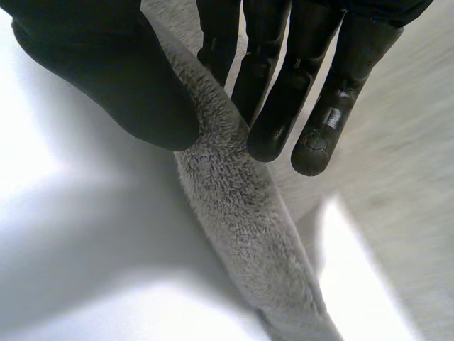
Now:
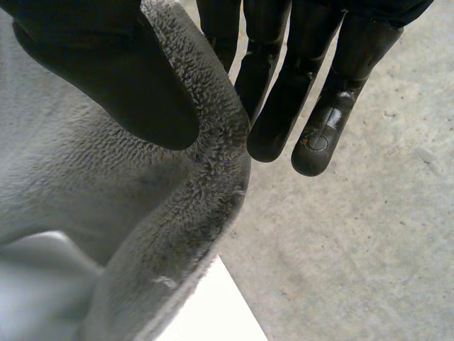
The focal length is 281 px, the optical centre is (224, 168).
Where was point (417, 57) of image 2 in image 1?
out of view
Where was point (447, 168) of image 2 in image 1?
out of view
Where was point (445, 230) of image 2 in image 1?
out of view
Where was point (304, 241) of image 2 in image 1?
out of view
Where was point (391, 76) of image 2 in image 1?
out of view
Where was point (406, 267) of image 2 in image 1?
out of view
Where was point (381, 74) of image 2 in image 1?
out of view
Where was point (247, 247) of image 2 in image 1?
[398, 221]
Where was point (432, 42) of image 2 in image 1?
out of view
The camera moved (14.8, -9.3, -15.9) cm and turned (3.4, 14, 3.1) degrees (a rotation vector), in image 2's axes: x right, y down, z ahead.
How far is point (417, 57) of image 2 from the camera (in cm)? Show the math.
Match in image 1: out of view, so can't triangulate
Depth: about 62.8 cm
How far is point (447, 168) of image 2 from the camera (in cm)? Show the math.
Match in image 1: out of view, so can't triangulate
Depth: about 59.9 cm
